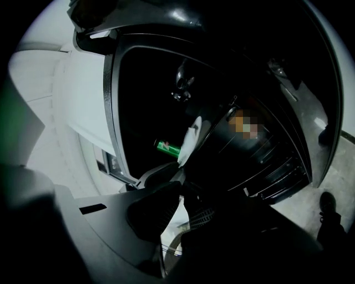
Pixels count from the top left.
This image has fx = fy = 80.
Q: Please report the distance between the lens and the spot at <184, 100>. I need it in mm. Digits only.
A: 131
Q: The spot at <111, 99> to the spot at <112, 120>, how far? I need it in mm. Digits only.
A: 37
Q: Of the spot at <112, 120> and the spot at <158, 146>, which is a longer way from the camera?
A: spot at <158, 146>
Q: Depth comparison between the spot at <243, 150> and the spot at <183, 74>: which is farther?
A: spot at <243, 150>
Q: So which is further, the spot at <111, 99> or the spot at <120, 159>?
A: spot at <120, 159>
Q: How far is it from the spot at <184, 100> over to the spot at <183, 74>? I need it in mm. Digits only.
A: 44
Q: I'd like to know the distance between the spot at <243, 150> and the spot at <158, 146>. I need it in mm. Digits only.
A: 443
